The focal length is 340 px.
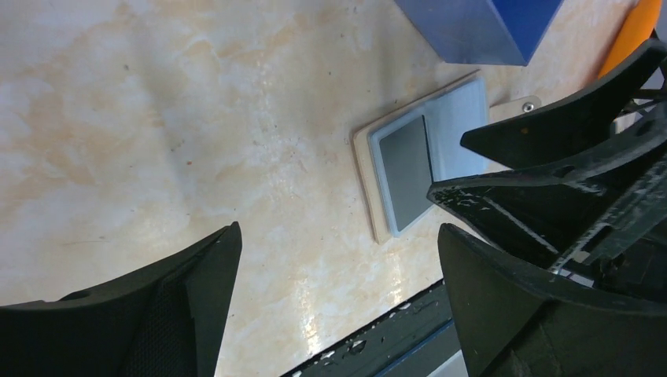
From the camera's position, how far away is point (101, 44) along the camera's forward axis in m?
0.16

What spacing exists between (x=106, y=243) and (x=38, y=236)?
2.8 centimetres

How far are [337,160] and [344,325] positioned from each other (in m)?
0.15

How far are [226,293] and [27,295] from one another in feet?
0.39

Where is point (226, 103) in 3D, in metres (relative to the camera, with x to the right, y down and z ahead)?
(-0.065, -0.049, 0.196)

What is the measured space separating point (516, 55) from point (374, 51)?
9.4 cm

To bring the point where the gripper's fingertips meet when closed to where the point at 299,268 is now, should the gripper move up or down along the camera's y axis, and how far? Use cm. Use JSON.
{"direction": "down", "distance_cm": 4.1}

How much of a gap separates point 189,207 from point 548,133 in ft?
0.77

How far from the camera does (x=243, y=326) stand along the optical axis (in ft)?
0.80

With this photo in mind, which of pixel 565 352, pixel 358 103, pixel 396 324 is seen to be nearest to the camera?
pixel 565 352

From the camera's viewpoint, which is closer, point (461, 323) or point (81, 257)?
point (461, 323)

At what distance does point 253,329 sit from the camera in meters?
0.25

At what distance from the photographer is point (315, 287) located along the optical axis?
271 millimetres

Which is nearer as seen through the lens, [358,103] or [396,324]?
[358,103]

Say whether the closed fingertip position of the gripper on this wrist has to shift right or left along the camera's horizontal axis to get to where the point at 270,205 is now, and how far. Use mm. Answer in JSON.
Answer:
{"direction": "left", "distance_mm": 46}

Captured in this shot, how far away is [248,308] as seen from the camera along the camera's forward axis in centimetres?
24.2

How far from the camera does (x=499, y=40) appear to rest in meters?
0.22

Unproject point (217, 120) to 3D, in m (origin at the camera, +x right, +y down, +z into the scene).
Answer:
(-0.070, -0.039, 0.196)

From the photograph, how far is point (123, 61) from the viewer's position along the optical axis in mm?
164

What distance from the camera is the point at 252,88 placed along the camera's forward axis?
7.95 inches

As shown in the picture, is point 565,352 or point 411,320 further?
point 411,320

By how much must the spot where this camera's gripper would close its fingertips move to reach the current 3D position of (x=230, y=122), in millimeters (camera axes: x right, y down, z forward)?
(-64, -59, 51)

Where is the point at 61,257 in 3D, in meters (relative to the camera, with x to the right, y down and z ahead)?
(-0.141, 0.035, 0.171)

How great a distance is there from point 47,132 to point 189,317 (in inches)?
4.90

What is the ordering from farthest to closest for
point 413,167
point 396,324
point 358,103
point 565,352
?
point 396,324
point 413,167
point 358,103
point 565,352

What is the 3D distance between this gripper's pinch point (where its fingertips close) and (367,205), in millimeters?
133

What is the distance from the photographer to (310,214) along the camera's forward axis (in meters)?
0.25
